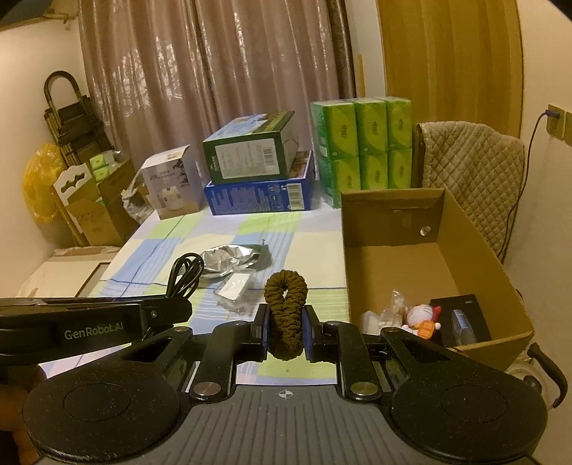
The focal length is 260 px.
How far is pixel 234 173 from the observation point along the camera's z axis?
652mm

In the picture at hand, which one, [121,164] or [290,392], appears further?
[121,164]

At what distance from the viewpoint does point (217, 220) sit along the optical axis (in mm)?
712

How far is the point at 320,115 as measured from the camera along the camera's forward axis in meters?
0.550

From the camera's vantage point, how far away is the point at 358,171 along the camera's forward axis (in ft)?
2.056

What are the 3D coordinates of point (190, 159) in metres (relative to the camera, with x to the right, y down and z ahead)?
(-0.277, -0.261, 0.724)

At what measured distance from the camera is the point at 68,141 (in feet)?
4.301

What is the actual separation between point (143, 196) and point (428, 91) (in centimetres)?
132.7

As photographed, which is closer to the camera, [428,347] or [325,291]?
[428,347]

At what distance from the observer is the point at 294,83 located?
1331 millimetres

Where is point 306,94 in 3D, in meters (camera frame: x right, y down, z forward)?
(0.127, -0.879, 1.357)

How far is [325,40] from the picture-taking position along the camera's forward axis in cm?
111.4

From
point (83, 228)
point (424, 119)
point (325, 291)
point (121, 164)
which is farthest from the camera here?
point (121, 164)

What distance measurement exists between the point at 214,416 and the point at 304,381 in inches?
12.90

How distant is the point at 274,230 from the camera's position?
0.637m

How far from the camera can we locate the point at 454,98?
0.578m

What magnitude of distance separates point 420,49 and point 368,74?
293 millimetres

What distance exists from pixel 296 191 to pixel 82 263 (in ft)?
4.080

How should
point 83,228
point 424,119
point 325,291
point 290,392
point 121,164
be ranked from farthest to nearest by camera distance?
1. point 121,164
2. point 83,228
3. point 424,119
4. point 325,291
5. point 290,392

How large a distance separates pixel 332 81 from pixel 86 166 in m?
1.606

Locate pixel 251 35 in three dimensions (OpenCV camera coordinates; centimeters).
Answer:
(-18.9, -122.1, 117.7)

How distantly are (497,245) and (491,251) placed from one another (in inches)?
26.29

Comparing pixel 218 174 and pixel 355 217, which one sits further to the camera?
pixel 218 174
